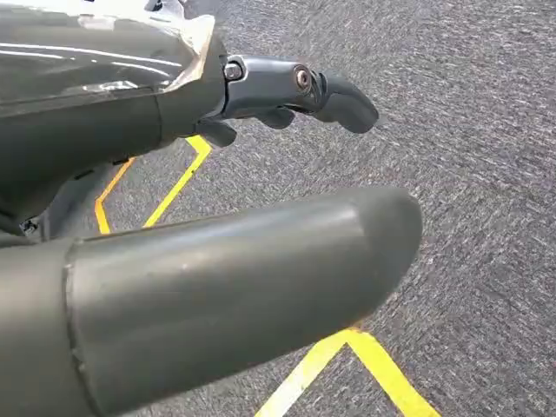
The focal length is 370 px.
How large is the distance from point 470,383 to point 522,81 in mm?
477

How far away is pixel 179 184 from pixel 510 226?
2.636 feet

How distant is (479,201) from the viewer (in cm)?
56.3

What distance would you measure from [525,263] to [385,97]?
0.406 meters

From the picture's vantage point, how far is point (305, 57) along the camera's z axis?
36.68 inches

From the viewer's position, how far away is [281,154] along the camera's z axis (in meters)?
0.864

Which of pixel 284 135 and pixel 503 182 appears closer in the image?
pixel 503 182

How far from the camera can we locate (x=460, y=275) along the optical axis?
0.536 metres

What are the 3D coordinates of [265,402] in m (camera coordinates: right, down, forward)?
(-0.021, 0.334, 0.635)

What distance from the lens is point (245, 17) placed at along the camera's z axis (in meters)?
1.184

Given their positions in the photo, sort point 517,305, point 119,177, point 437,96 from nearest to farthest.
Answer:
point 517,305 → point 437,96 → point 119,177

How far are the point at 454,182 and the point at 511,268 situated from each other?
15.8cm

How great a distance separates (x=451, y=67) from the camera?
0.680 meters

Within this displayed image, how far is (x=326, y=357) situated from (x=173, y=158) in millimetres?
750

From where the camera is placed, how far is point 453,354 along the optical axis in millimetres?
502

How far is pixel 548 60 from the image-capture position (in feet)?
1.902

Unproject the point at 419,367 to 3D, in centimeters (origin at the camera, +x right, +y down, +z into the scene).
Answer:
(20.0, 22.6, 51.8)

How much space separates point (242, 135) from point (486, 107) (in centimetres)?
56.5

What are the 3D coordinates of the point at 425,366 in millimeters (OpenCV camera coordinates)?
(208, 223, 515)

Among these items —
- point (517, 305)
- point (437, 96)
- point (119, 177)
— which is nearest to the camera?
point (517, 305)

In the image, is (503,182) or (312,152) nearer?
(503,182)

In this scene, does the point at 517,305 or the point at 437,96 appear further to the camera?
the point at 437,96

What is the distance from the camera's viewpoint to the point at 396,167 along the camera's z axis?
66.7 cm
